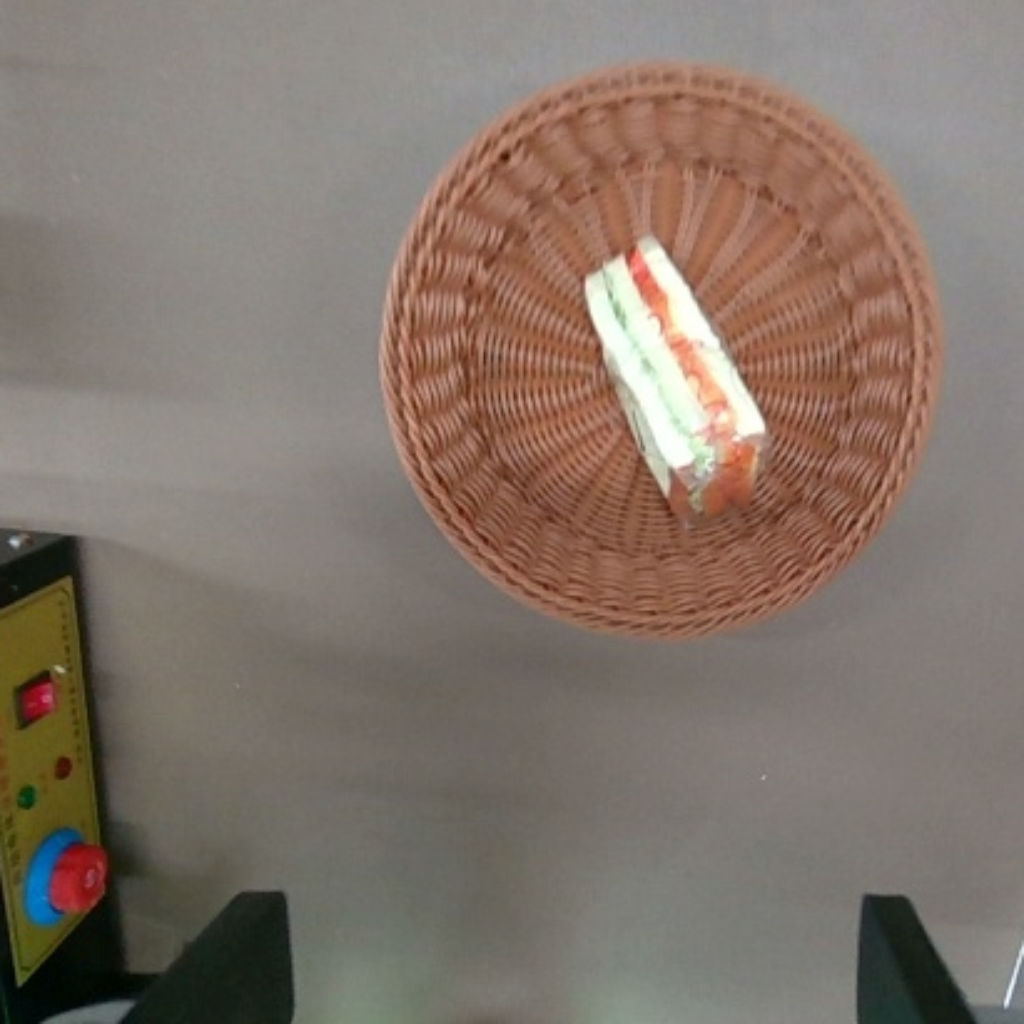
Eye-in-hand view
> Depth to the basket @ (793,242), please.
523 millimetres
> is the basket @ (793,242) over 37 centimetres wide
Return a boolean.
false
